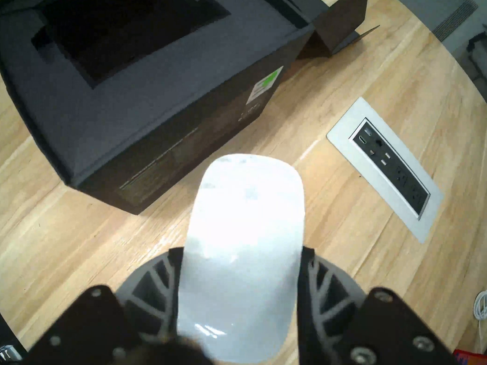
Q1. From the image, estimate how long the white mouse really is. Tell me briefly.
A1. My estimate is 0.110 metres.

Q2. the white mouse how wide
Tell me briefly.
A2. 0.056 metres or so.

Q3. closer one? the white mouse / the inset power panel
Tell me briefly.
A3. Closer: the white mouse

